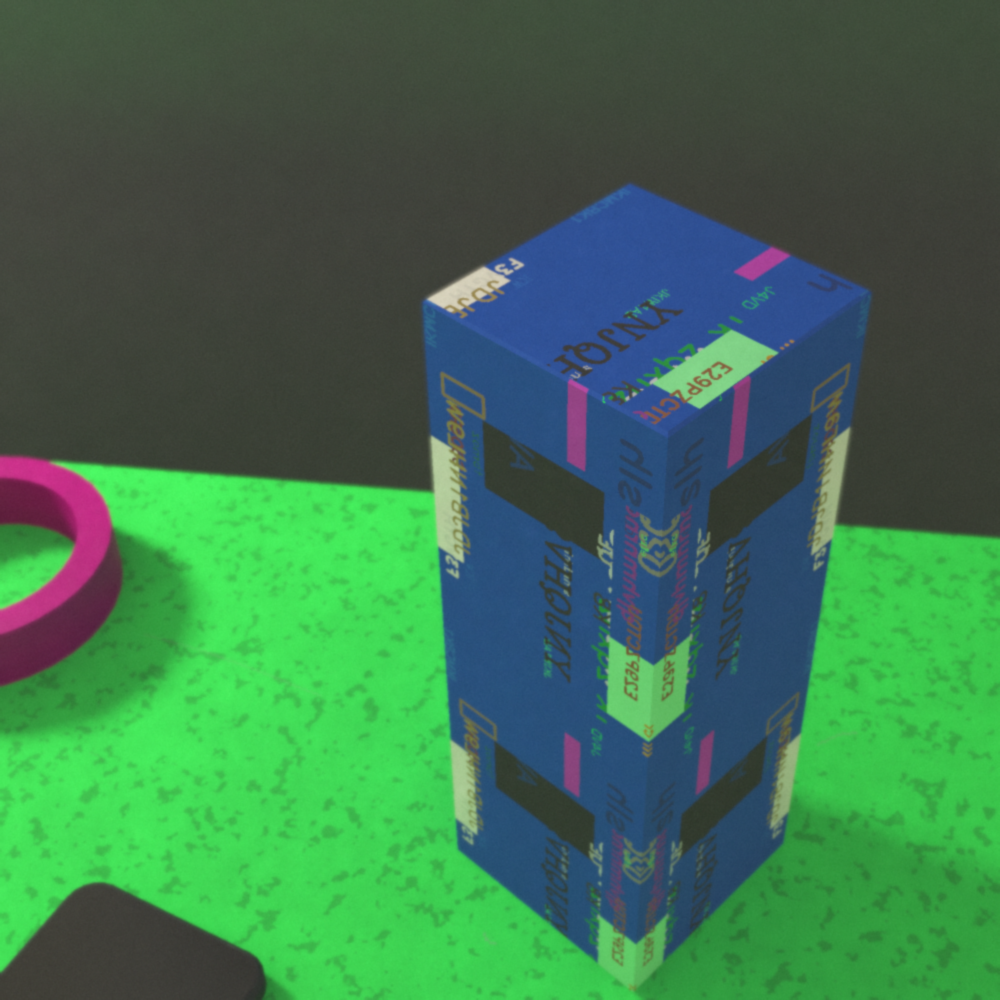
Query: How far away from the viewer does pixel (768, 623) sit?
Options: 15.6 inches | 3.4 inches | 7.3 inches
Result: 15.6 inches
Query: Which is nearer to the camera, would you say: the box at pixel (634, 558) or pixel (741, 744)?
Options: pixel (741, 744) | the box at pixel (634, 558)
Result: the box at pixel (634, 558)
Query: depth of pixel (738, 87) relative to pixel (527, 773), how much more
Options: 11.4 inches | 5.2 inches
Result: 11.4 inches
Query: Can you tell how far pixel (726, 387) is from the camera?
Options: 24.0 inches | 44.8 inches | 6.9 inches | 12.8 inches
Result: 12.8 inches
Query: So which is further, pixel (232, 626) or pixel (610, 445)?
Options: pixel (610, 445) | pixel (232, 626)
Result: pixel (232, 626)
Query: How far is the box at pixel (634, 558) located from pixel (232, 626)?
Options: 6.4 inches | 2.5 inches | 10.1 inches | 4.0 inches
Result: 10.1 inches
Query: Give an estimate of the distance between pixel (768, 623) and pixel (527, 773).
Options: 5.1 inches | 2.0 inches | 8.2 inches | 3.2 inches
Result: 3.2 inches
